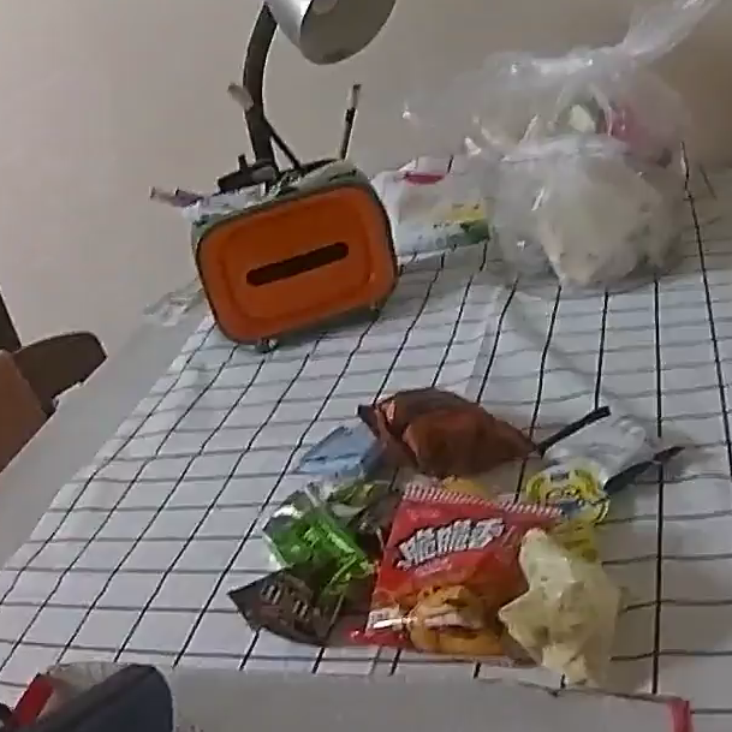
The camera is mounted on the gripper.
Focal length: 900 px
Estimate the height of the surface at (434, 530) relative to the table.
approximately 1.6 in

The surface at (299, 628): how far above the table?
approximately 0.7 in

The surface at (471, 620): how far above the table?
approximately 1.1 in

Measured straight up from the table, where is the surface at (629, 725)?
approximately 3.7 in

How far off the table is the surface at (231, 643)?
approximately 0.0 in

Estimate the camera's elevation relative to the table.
approximately 13.4 in

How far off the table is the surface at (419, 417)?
approximately 2.1 in

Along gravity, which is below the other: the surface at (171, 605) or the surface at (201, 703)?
the surface at (171, 605)

